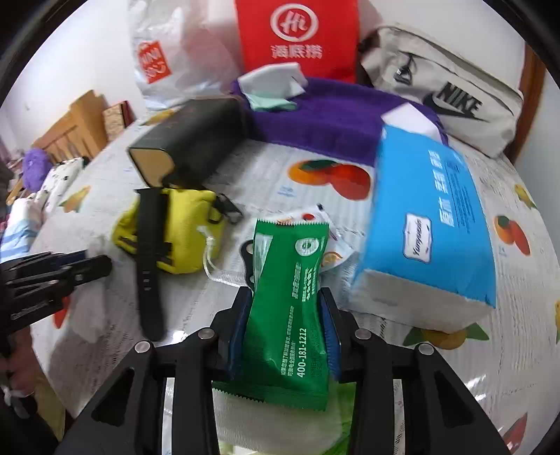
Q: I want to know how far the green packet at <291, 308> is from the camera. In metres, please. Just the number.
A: 0.106
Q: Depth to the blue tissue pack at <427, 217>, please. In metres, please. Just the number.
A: 0.097
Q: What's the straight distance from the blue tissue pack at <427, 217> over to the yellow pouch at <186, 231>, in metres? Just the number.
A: 0.152
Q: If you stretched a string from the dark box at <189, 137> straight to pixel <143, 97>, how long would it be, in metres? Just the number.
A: 0.436
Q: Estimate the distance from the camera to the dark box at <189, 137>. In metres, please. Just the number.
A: 0.163
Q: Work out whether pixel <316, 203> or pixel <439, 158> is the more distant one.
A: pixel <316, 203>
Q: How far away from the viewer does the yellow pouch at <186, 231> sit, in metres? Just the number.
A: 0.139
